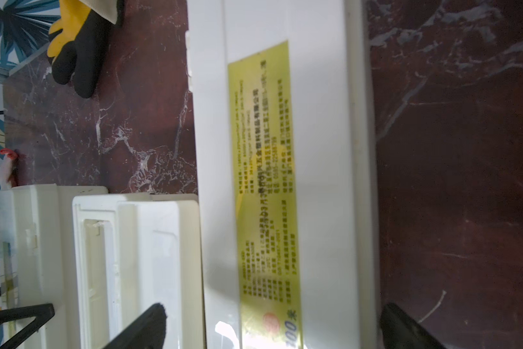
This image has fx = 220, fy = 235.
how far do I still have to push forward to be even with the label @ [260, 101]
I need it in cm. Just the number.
3.3
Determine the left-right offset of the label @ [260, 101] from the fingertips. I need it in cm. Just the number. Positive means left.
0.5
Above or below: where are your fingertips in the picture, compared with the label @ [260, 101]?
below
